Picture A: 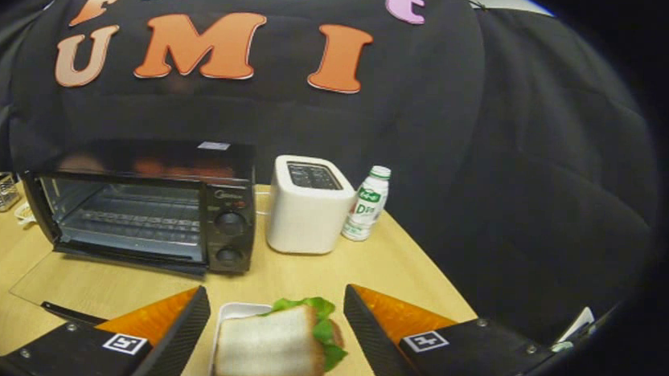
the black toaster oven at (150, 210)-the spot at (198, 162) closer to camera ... the spot at (198, 162)
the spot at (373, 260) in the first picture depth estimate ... 50.0 centimeters
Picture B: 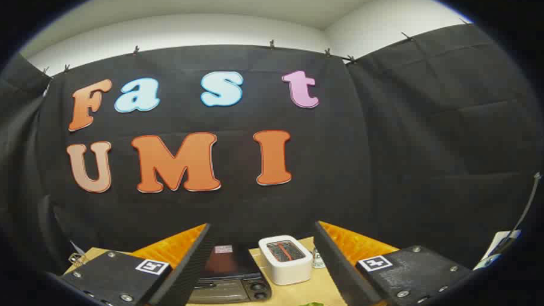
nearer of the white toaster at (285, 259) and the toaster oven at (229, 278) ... the toaster oven
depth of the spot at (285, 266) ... 45.1 centimeters
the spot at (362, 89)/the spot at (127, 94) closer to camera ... the spot at (127, 94)
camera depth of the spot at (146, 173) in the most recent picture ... 75.0 centimeters
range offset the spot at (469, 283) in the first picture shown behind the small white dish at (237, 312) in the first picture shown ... 55.6 centimeters
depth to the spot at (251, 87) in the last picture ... 91.1 centimeters
